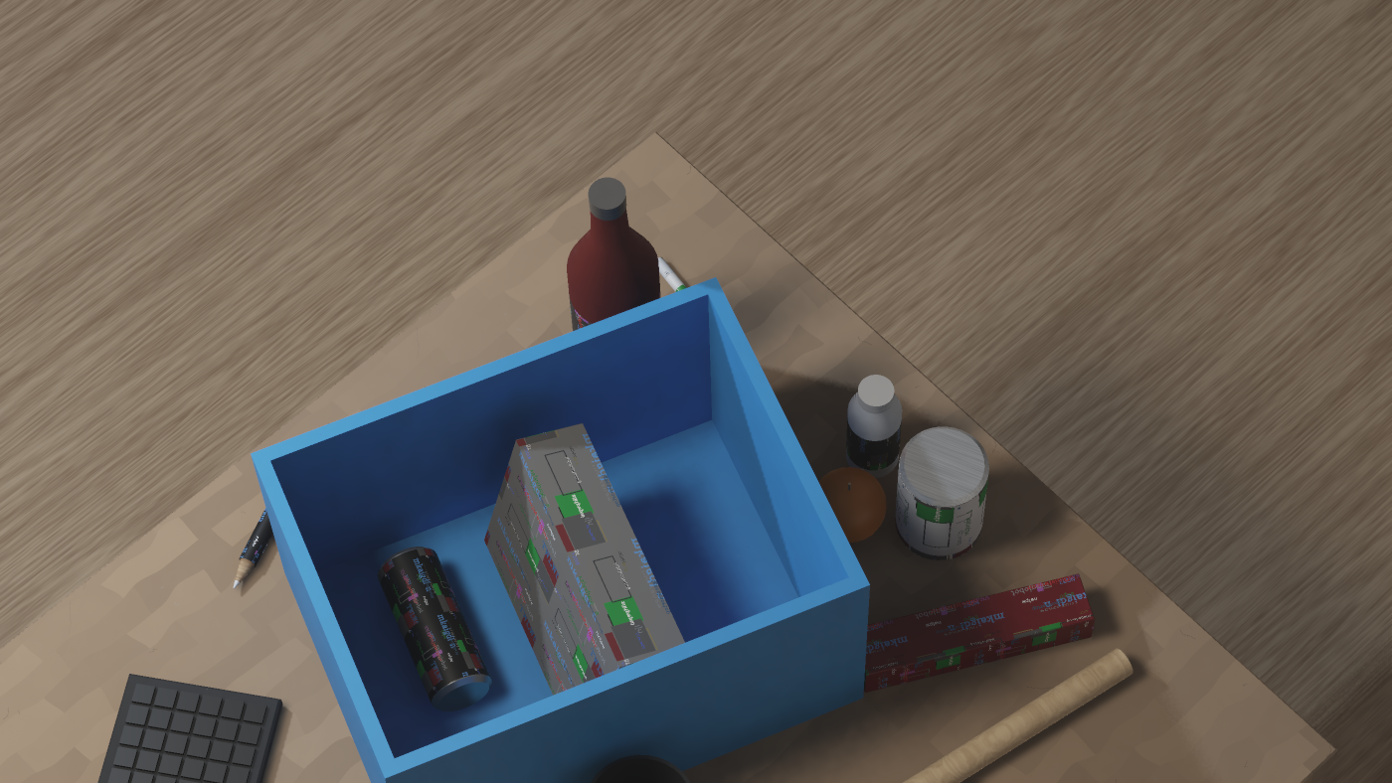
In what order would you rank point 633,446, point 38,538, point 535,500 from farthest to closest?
point 38,538, point 633,446, point 535,500

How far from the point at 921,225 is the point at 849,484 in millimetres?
1320

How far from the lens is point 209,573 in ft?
9.632

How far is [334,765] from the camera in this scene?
9.353ft

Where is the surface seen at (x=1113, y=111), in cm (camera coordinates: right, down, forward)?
(50.9, -34.2, 424.1)

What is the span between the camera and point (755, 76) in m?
4.276

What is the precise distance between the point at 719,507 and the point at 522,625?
20.1cm

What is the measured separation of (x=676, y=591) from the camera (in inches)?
114.82

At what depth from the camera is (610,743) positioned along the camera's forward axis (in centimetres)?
273.2

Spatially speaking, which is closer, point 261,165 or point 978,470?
point 978,470

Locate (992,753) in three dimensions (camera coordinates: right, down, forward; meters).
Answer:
(0.241, 0.294, 2.822)

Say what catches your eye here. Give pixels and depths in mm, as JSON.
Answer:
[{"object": "battery", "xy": [670, 275], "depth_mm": 3054}, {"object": "box", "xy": [976, 632], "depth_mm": 2857}]

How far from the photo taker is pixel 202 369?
4094 mm

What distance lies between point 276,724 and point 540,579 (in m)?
0.255

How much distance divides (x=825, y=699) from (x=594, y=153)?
4.947 feet

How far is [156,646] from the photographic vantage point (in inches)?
114.36

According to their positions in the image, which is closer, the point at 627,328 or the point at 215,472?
the point at 627,328

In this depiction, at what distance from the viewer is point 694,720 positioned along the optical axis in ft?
9.063
